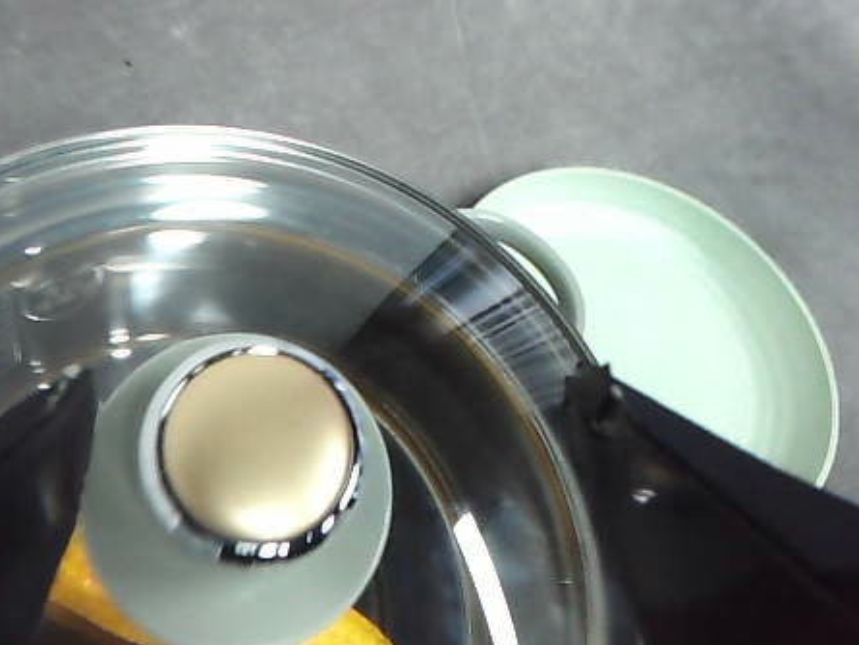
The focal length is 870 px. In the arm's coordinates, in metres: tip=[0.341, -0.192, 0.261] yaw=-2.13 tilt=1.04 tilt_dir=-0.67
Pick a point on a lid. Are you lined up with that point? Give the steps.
Lid: at (101, 253)
Spot straight below the gripper: (286, 515)
Error right in the image ~ -0.054 m
Error up in the image ~ 0.104 m
Image right, in the arm's axes = (cos(yaw), sin(yaw)) = (cos(-2.13), sin(-2.13)) = (-0.531, -0.848)
Image up, in the arm's axes = (-sin(yaw), cos(yaw)) = (0.848, -0.531)
Move = error right * image right + error up * image up = -0.054 * (-0.531, -0.848) + 0.104 * (0.848, -0.531) = (0.117, -0.009) m
Target = tip + move = (0.341, -0.192) + (0.117, -0.009) = (0.458, -0.201) m
Length of the move = sqrt(0.117**2 + (-0.009)**2) = 0.117 m
Lined up (within 0.02 m)? 0.117 >= 0.02, so no
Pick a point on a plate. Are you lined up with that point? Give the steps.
Plate: at (693, 317)
Spot straight below the gripper: (286, 515)
Error right in the image ~ 0.239 m
Error up in the image ~ 0.190 m
Image right, in the arm's axes = (cos(yaw), sin(yaw)) = (cos(-2.13), sin(-2.13)) = (-0.531, -0.848)
Image up, in the arm's axes = (-sin(yaw), cos(yaw)) = (0.848, -0.531)
Move = error right * image right + error up * image up = 0.239 * (-0.531, -0.848) + 0.190 * (0.848, -0.531) = (0.034, -0.304) m
Target = tip + move = (0.341, -0.192) + (0.034, -0.304) = (0.375, -0.496) m
Length of the move = sqrt(0.034**2 + (-0.304)**2) = 0.306 m
Lined up (within 0.02 m)? 0.306 >= 0.02, so no
